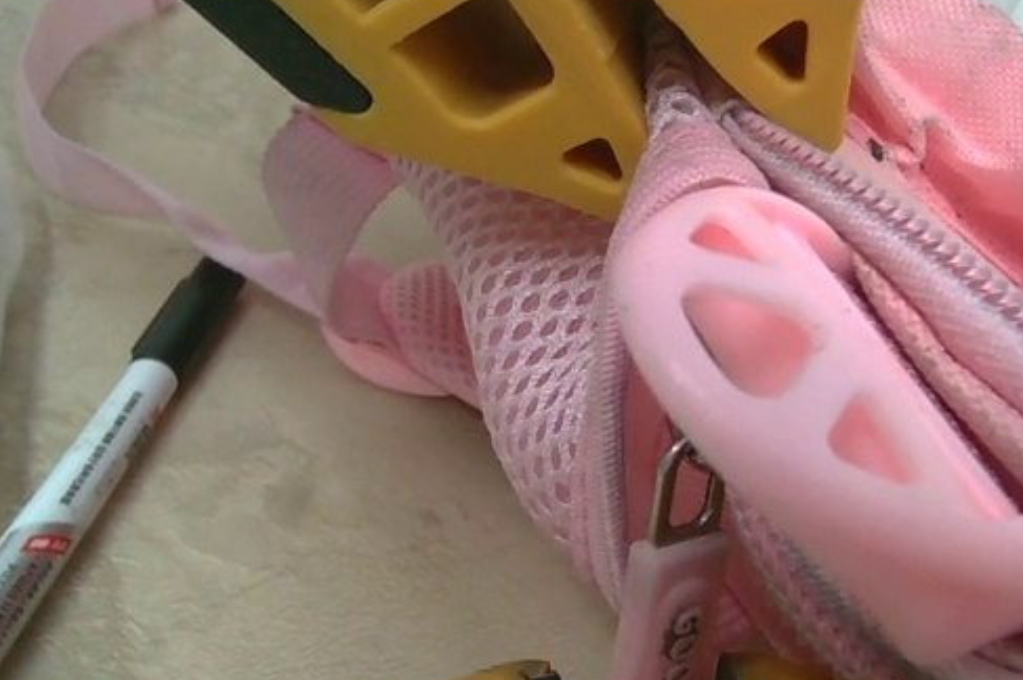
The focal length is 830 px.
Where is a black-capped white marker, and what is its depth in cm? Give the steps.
Position in the image: (89, 473)
Opposite edges: (58, 465), (108, 498)
Span in pixels = sqrt((108 - 58)^2 + (498 - 465)^2) = 60 px
Actual span: about 1.1 cm
Distance = focal length * actual span / span in pixels = 830 * 1.1 / 60 = 15.2 cm
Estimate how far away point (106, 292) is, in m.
0.200
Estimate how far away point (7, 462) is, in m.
0.157
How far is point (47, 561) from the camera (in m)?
0.143
